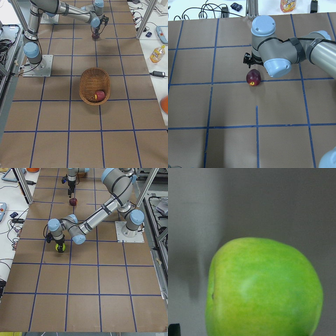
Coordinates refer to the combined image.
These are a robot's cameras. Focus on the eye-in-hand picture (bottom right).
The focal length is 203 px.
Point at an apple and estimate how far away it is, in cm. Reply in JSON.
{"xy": [264, 297], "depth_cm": 13.4}
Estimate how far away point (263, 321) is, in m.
0.134
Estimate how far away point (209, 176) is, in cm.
16.2
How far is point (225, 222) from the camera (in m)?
0.170
